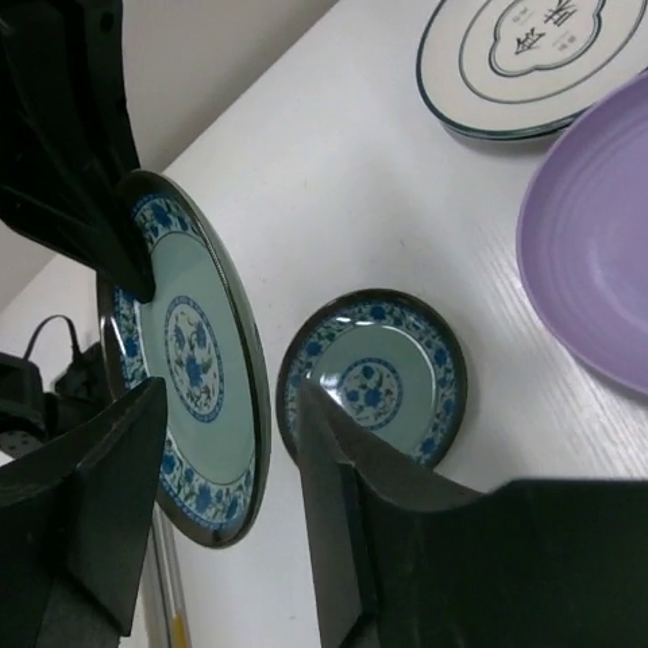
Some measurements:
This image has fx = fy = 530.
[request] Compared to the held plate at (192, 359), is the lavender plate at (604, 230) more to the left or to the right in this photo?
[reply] right
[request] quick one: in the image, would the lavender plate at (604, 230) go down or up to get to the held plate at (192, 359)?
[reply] down
